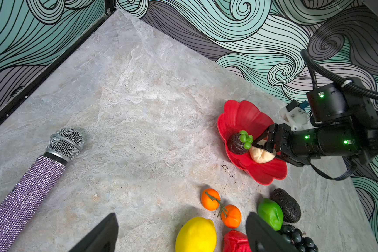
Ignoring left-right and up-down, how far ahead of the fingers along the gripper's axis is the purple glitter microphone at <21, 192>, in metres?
Along the tool axis, the purple glitter microphone at <21, 192> sits beyond the tool tip by 0.090 metres.
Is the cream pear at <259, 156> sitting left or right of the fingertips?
Relative to my fingers, the cream pear at <259, 156> is on my right.
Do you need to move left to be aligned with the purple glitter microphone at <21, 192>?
yes
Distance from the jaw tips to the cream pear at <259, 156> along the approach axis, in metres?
Projected onto the approach axis, the distance from the fingertips to the cream pear at <259, 156> comes to 0.274 metres.
